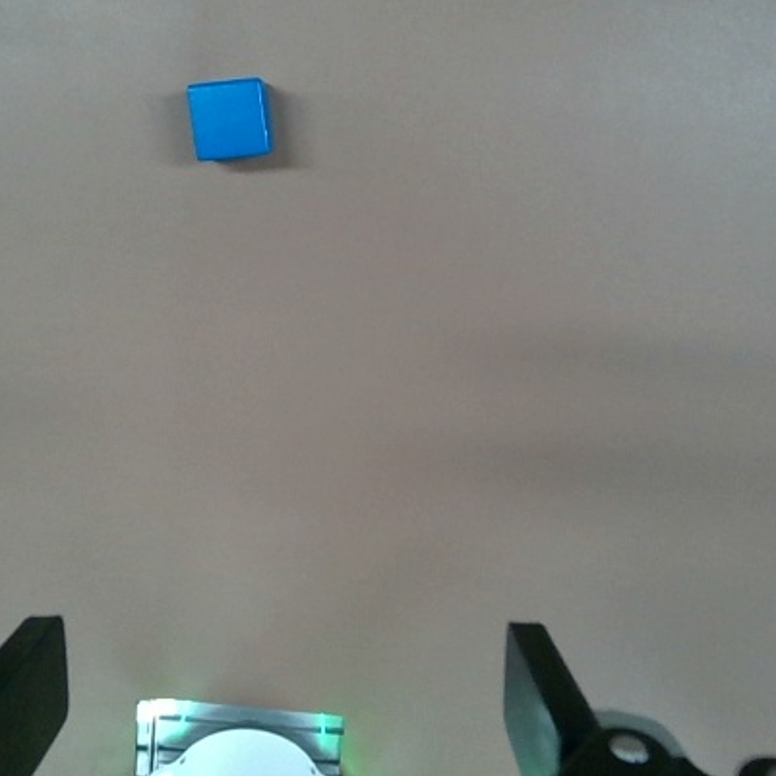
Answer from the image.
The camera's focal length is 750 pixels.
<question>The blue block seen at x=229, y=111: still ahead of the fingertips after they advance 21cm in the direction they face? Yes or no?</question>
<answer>yes</answer>
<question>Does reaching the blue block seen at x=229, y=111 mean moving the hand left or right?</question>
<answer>left</answer>
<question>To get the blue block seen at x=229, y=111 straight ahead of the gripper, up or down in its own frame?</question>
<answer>up</answer>
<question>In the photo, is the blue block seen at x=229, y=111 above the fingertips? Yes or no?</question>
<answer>yes</answer>
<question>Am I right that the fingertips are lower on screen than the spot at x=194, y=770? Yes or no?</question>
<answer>no</answer>
